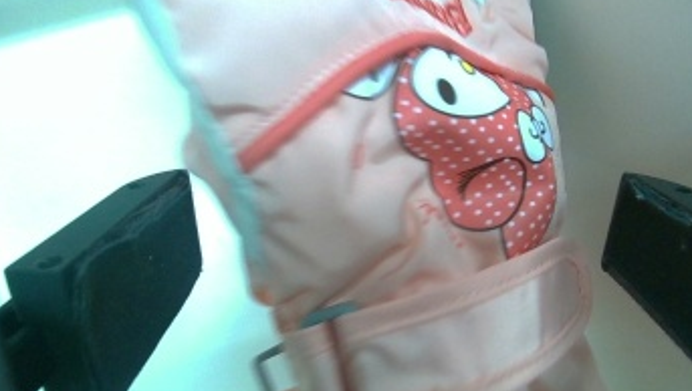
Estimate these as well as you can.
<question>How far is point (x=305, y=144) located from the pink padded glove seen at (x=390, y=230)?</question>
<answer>2.4 cm</answer>
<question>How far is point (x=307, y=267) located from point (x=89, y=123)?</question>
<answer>13.7 cm</answer>
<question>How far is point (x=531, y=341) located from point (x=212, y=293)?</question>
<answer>11.9 cm</answer>
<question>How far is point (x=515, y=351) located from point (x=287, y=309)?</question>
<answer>4.4 cm</answer>
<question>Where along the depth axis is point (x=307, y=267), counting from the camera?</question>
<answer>7.8 cm</answer>
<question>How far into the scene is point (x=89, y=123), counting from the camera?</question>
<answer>17.2 cm</answer>
